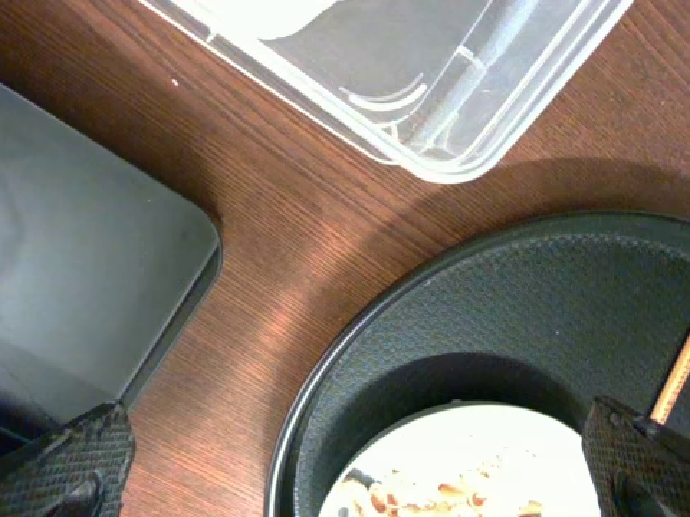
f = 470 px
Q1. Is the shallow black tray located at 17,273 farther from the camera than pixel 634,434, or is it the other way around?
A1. The shallow black tray located at 17,273.

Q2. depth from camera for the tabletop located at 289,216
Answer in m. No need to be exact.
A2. 0.25 metres.

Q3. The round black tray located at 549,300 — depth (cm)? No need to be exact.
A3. 27 centimetres.

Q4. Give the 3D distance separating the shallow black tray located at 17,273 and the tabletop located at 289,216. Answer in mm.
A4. 144 millimetres.

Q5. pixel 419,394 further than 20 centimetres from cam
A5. Yes.

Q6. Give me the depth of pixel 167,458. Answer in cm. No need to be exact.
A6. 28 centimetres.

